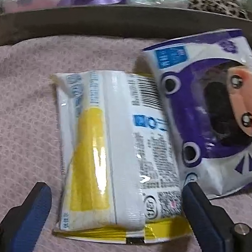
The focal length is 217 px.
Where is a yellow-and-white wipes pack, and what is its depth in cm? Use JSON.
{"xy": [109, 157], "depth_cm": 11.0}
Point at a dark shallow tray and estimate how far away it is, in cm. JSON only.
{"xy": [120, 25], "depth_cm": 15.2}
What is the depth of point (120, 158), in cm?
10.9
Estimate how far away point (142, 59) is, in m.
0.155
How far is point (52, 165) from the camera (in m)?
0.118
